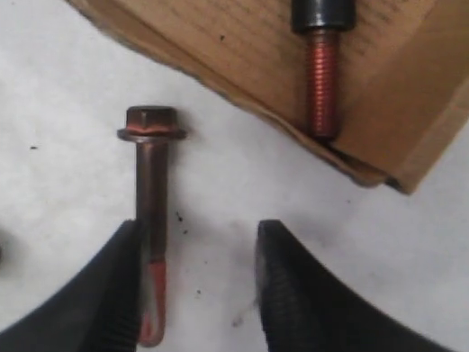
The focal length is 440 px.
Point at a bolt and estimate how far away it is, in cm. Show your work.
Location: (149, 203)
Edges: (151, 106), (151, 347)
Size in the image = 347 - 106 = 241 px
Physical size ≈ 7.5 cm
Distance = focal length · physical size / size in the image = 440 · 7.5 / 241 = 13.7 cm
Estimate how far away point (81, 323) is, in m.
0.07
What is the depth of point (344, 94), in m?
0.14
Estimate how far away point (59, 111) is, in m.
0.14
